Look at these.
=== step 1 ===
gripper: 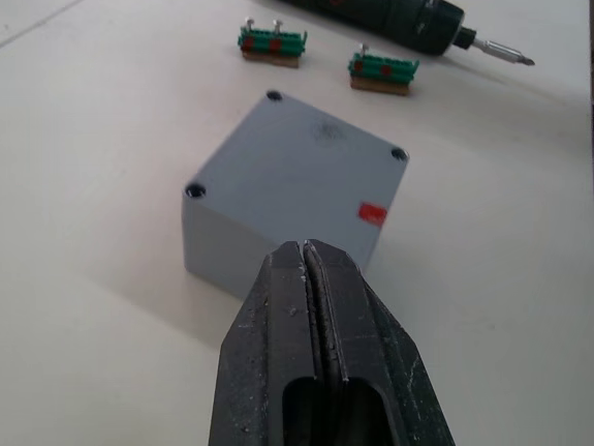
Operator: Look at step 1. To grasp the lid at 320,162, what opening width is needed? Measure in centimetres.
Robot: about 7.0 cm
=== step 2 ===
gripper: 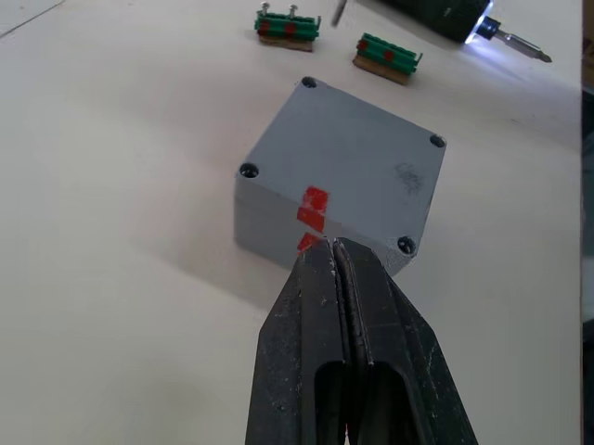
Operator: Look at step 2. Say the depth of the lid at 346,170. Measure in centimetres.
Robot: about 15.2 cm
